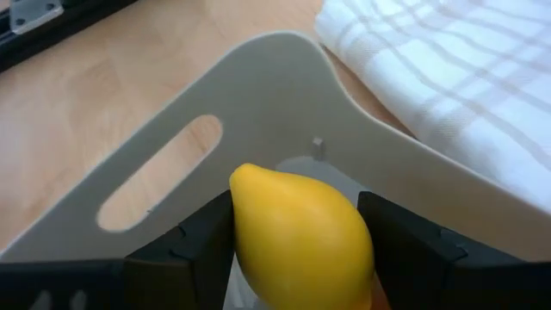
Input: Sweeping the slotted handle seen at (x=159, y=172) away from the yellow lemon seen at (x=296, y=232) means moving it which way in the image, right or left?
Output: left
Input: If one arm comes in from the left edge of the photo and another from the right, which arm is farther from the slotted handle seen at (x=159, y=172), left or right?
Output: right
